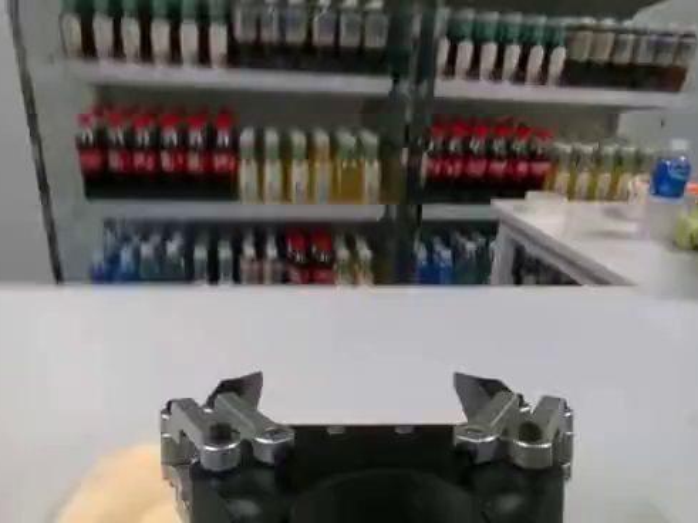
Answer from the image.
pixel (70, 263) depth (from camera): 1.35 meters
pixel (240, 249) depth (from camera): 1.45 meters
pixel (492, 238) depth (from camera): 1.58 meters
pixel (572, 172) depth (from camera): 1.51 meters
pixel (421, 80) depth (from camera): 1.23 meters
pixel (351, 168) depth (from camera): 1.39 meters
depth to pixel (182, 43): 1.22 meters
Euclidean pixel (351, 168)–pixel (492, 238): 0.54 meters
